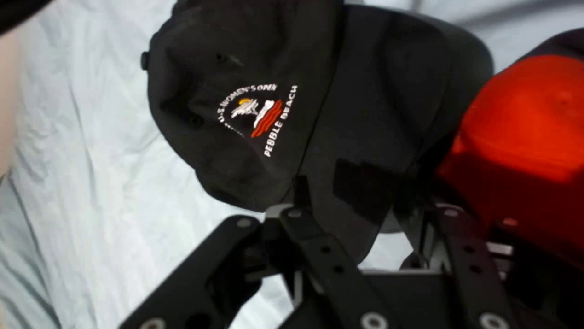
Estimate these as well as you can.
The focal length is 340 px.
| the spot at (160, 236) z distance from camera | 50.4 cm |
| farthest of the spot at (167, 261) and the spot at (9, 74) | The spot at (9, 74) |
| the spot at (410, 233) distance to camera | 15.3 cm |
| nearer to lens (the spot at (180, 202) / the spot at (110, 34)) | The spot at (180, 202) |
| the spot at (9, 74) / the spot at (388, 257) distance | 138.1 cm |
| the spot at (388, 257) camera distance | 25.2 cm |
